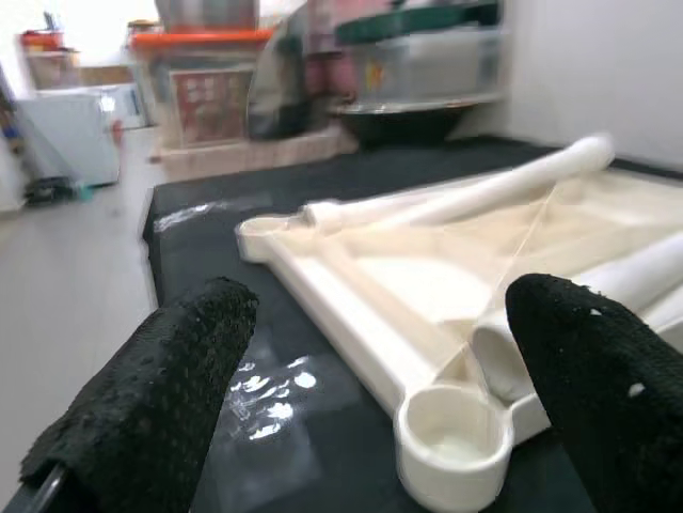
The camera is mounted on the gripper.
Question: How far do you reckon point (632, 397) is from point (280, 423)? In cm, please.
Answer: 26.1

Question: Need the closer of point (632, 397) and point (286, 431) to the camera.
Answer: point (632, 397)

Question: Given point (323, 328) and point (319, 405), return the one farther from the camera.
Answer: point (323, 328)

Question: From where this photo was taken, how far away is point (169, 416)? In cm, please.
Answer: 6.2

